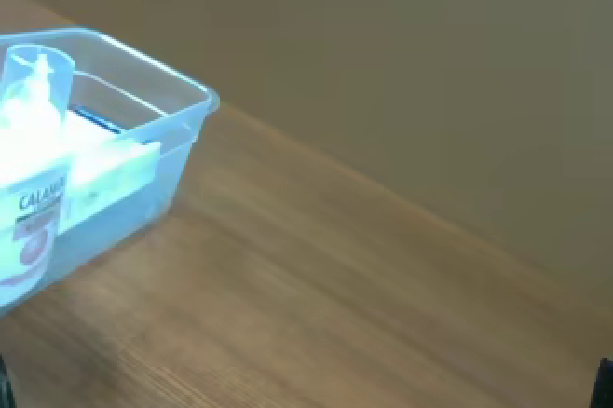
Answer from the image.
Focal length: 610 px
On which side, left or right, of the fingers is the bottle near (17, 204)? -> Looks like left.
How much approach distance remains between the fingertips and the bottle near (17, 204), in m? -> 0.174 meters from the fingertips.
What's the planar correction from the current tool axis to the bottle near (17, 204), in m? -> Move 0.141 meters to the left and 0.062 meters down.
